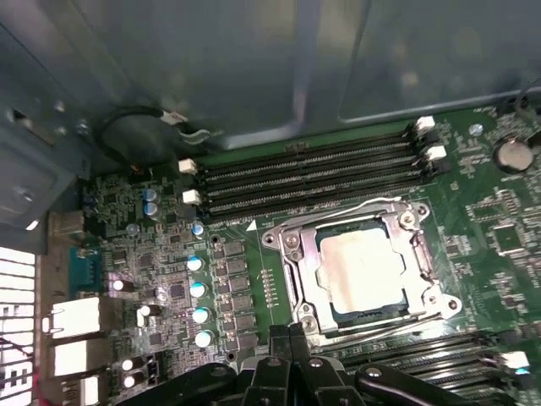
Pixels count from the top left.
### Camera-to-motherboard at pixel (500, 229) range?
(a) 36cm
(b) 20cm
(b) 20cm

### What depth does the camera see the small capacitors at pixel (197, 290) at?
(a) 19cm
(b) 5cm
(c) 2cm
(d) 9cm
(a) 19cm

### Can you tell how far point (196, 180) is from the camera?
(a) 49cm
(b) 13cm
(c) 31cm
(d) 20cm
(d) 20cm

### For the log: distance between the small capacitors at pixel (197, 290) and the motherboard at pixel (500, 229)?
(a) 10cm
(b) 6cm
(c) 18cm
(d) 33cm
(c) 18cm

### Give the depth of point (229, 295) relative to the camera.
(a) 19cm
(b) 13cm
(a) 19cm

